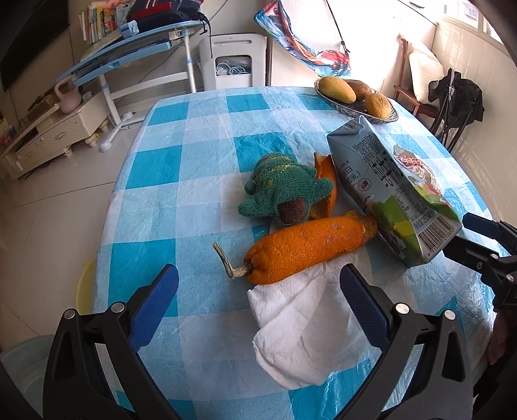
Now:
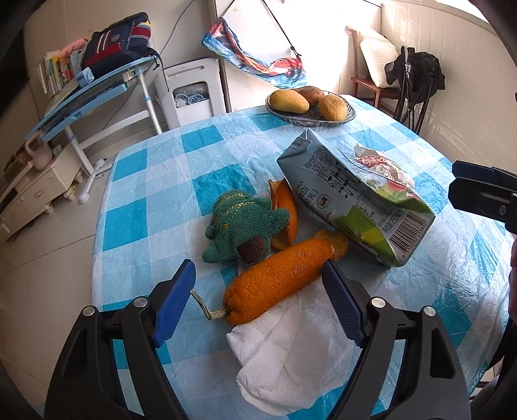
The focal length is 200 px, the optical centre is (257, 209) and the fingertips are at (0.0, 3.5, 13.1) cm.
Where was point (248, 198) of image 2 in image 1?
[295, 162]
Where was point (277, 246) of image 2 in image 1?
[312, 215]
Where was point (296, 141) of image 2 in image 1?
[349, 123]
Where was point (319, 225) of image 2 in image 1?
[351, 207]
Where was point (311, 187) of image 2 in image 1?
[355, 169]
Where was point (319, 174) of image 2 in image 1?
[365, 159]
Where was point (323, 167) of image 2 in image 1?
[370, 153]
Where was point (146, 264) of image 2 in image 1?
[171, 208]
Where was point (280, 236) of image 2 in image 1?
[317, 207]
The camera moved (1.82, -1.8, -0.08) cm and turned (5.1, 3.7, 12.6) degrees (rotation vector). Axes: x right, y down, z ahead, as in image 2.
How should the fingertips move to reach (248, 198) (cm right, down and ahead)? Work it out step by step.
Same point in image 1: (295, 162)
Lens distortion: small
Corrected for the turn = (295, 162) rotated by (-5.1, -3.7, -12.6) degrees = (272, 175)
Disparity in x = 272 - 248 = 24 px
Pixels from centre = 272 - 257 = 15 px
Depth = (focal length * move right - pixels from centre * move ahead) / disparity = (200 * 1.82 - 15 * (-0.08)) / 24 = (364 - (-1.2)) / 24 = 365.2 / 24 = 15.2 cm
Right of the camera = (x - centre x) * depth / focal length = (248 - 257) * 15.2 / 200 = -0.7 cm
Down from the camera = (y - centre y) * depth / focal length = (198 - 209) * 15.2 / 200 = -0.8 cm
Offset = (right, down, depth) - fingertips = (-0.7, -0.8, 15.2) - (0.0, 3.5, 13.1) = (-0.7, -4.3, 2.1) cm
Would the fingertips close on that exact spot? no
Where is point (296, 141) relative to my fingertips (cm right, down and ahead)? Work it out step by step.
Same point in image 1: (349, 123)
Lens distortion: too large to triangulate
Estimated depth: about 16.2 cm
Right of the camera: about 3.4 cm
Down from the camera: about -5.8 cm
Offset = (right, down, depth) - fingertips = (3.4, -5.8, 16.2) - (0.0, 3.5, 13.1) = (3.4, -9.3, 3.1) cm
Would the fingertips close on that exact spot? no
